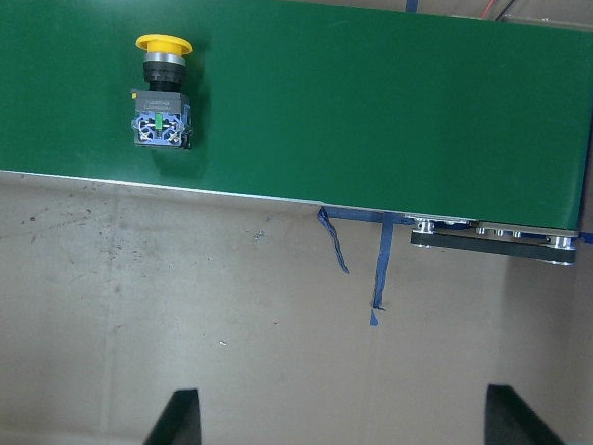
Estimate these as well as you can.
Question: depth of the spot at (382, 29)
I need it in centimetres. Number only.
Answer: 35.2

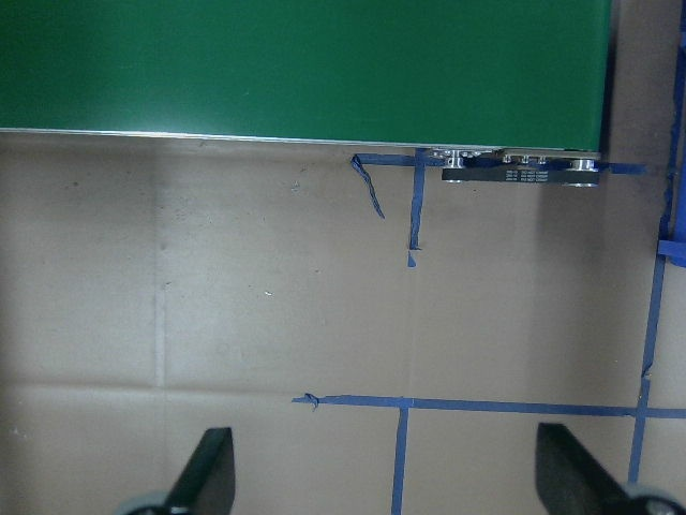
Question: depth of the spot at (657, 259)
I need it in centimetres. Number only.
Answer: 48.0

